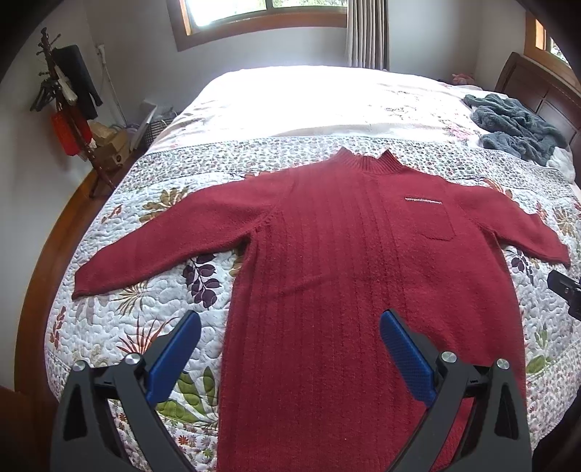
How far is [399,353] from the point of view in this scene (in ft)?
0.284

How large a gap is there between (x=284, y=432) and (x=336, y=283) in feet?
0.651

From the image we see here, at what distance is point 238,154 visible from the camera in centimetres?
51.9

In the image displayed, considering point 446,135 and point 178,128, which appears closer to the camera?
point 446,135

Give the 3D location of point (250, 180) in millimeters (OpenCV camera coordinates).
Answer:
(-80, -134, 431)

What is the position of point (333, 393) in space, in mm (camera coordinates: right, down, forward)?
(48, 163, 208)

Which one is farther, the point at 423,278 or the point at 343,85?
the point at 343,85

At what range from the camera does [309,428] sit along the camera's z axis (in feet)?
0.606

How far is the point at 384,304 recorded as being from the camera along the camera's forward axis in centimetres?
26.8

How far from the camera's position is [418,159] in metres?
0.479

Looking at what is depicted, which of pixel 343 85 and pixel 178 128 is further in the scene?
pixel 343 85

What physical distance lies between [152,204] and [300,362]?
439mm

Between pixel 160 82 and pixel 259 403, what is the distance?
2.418m

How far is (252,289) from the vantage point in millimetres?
285

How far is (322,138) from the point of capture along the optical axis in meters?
0.540

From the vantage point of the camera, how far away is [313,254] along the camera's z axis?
317 millimetres

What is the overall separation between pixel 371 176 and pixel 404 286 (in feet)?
0.802

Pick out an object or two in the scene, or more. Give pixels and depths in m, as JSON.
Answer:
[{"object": "bed", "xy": [320, 101], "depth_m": 0.698}]
